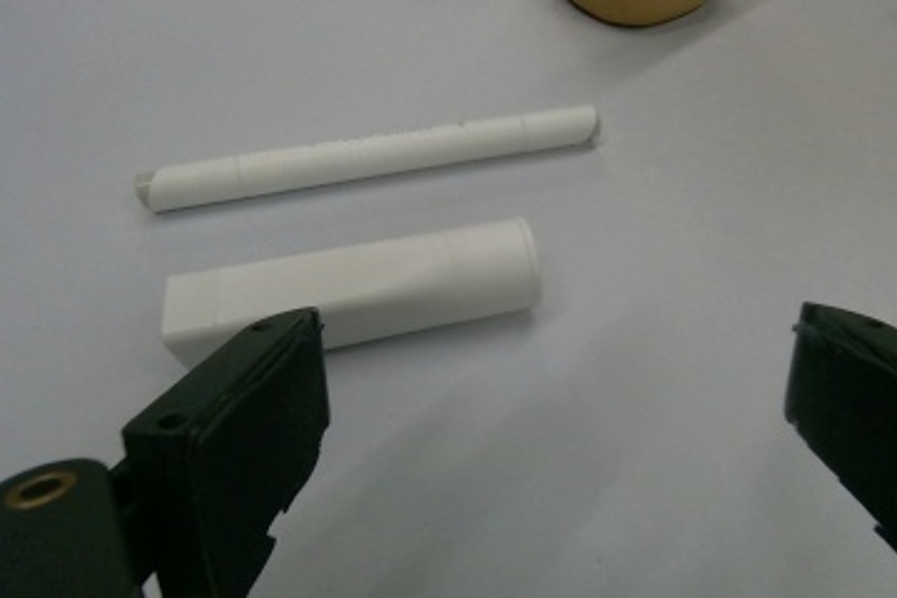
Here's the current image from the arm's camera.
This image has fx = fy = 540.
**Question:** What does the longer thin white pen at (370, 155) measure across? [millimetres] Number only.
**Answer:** 12

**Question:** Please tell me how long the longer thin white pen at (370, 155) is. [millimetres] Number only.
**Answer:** 144

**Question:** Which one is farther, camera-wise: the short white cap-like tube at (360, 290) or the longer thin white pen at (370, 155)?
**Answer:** longer thin white pen

